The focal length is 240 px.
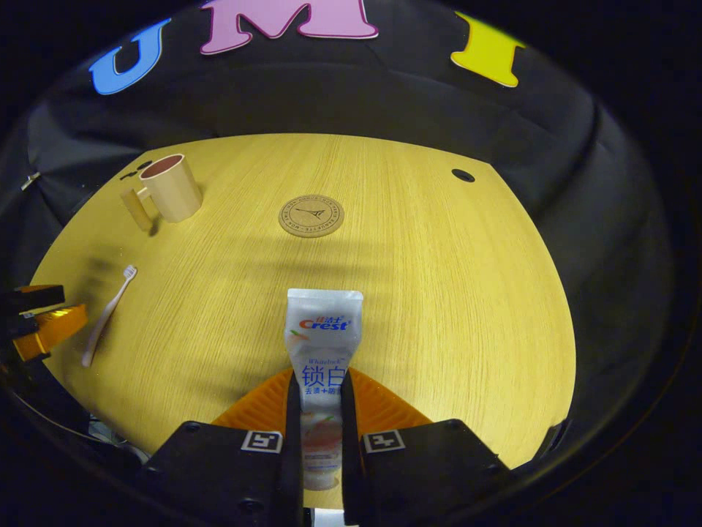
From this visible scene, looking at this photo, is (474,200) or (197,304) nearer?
(197,304)

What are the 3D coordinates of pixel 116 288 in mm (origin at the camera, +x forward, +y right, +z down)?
(208, -329, 38)

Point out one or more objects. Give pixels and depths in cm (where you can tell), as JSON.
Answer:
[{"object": "round cork coaster", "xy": [311, 216], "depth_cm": 32.3}, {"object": "toothpaste tube", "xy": [323, 329]}, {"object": "beige handled cup", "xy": [172, 189], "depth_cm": 24.9}]

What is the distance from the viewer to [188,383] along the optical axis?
0.536 ft

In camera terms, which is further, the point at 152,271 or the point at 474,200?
the point at 474,200

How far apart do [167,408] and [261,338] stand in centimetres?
14.4

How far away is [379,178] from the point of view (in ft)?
1.325

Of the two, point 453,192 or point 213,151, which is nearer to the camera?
point 453,192

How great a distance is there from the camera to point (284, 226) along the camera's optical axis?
30.6 centimetres

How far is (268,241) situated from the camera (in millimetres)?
288

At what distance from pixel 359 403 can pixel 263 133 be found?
677 mm

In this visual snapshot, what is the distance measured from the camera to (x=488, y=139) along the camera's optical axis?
44.3 centimetres

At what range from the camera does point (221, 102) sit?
0.389 m

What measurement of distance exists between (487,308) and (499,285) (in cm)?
4.9

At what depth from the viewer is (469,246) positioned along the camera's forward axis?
0.314 m

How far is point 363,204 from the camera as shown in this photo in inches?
13.77

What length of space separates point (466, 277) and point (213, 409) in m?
0.331

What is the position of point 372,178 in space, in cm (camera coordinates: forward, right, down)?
(40.2, 4.4, -17.4)
